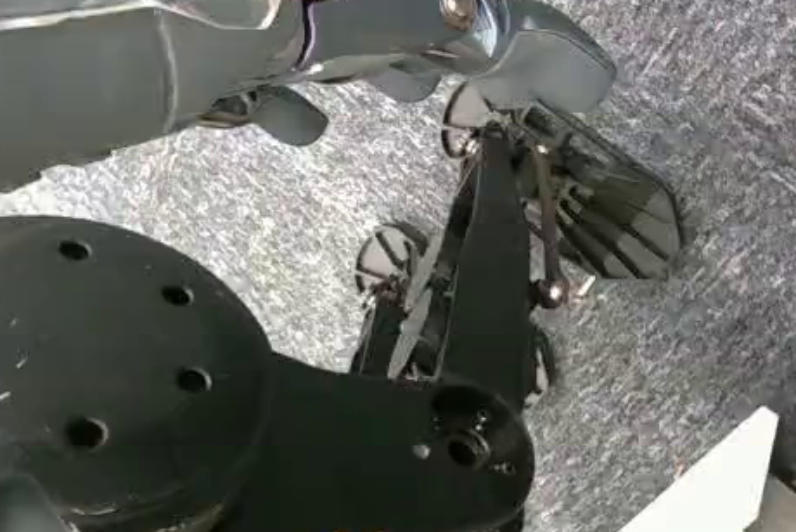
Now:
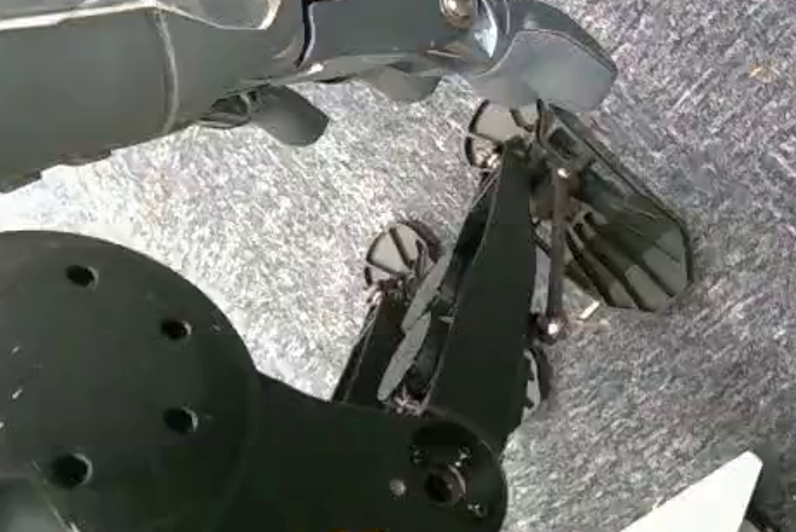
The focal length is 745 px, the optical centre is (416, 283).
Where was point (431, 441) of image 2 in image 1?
[449, 406]
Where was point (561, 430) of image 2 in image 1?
[572, 413]
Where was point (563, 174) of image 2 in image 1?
[542, 150]
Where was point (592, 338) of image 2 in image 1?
[592, 315]
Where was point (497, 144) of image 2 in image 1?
[473, 130]
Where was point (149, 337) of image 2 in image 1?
[152, 303]
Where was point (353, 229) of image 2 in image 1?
[340, 240]
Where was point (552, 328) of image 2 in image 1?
[554, 292]
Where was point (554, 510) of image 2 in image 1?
[576, 496]
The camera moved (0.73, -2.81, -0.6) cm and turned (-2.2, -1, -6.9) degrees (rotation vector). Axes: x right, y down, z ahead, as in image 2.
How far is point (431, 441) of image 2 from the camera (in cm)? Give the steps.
Match in image 1: (449, 406)
Lens distortion: small
Without the rotation = (449, 406) rotated by (2.2, 1, 6.9) degrees = (449, 381)
Disparity in y = 381 - 441 = -60 px
Pixels from centre = 381 - 283 = 98 px
Depth = (focal length * move down - pixels from centre * move ahead) / disparity = (745 * (-2.81) - 98 * (-0.6)) / (-60) = (-2093.45 - (-58.8)) / (-60) = -2034.65 / (-60) = 33.9 cm
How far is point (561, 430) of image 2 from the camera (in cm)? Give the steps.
Match in image 1: (572, 413)
Lens distortion: small
Without the rotation = (572, 413) rotated by (2.2, 1, 6.9) degrees = (570, 403)
Disparity in y = 403 - 430 = -27 px
Pixels from centre = 403 - 283 = 120 px
Depth = (focal length * move down - pixels from centre * move ahead) / disparity = (745 * (-2.81) - 120 * (-0.6)) / (-27) = (-2093.45 - (-72)) / (-27) = -2021.45 / (-27) = 74.9 cm
